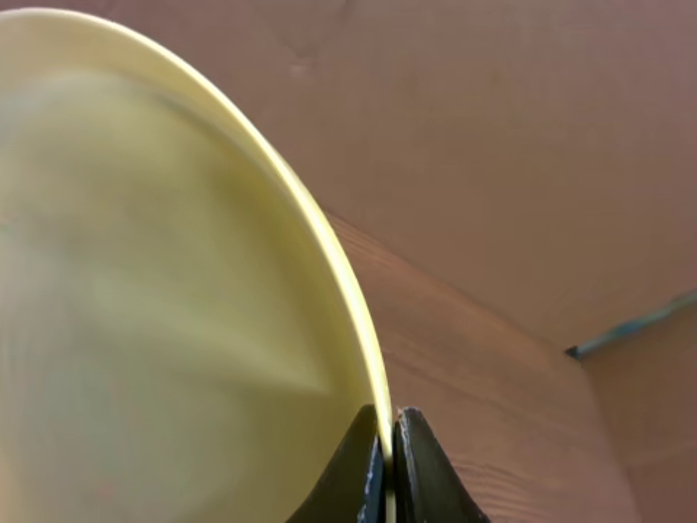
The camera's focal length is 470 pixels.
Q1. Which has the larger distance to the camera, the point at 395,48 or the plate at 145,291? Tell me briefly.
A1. Farther: the point at 395,48

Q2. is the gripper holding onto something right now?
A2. yes, its dark jaws are closed on the rim of something.

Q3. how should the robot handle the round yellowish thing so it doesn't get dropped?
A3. keep a firm but gentle grip on its rim and move it slowly.

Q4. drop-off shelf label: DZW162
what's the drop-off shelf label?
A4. the drop-off shelf label is DZW162.

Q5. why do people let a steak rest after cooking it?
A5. resting helps the meat hold onto its juices when you cut it.

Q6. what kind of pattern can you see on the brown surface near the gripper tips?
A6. it has streaky lines that look like wood grain.

